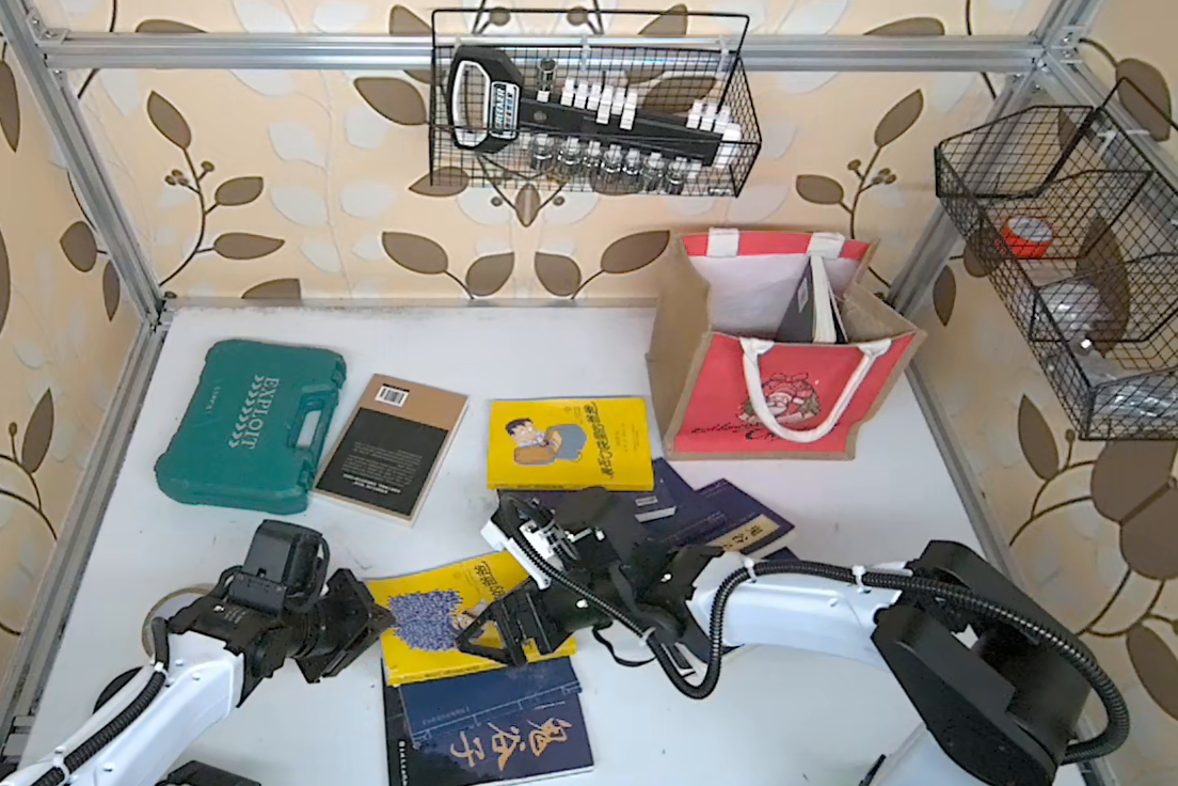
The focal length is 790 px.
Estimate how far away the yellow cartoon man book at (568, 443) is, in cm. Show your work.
Actual size ≈ 21.2 cm
Opposite edges: (487, 443), (650, 443)
Size in pixels = 650 - 487 = 163 px
Depth = focal length × actual size / size in pixels = 790 × 21.2 / 163 = 102.7 cm
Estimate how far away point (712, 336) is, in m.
0.87
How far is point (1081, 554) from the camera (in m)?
0.89
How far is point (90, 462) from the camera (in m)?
1.10
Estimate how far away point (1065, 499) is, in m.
0.92
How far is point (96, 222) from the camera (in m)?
1.11
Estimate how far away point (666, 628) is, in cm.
65.5
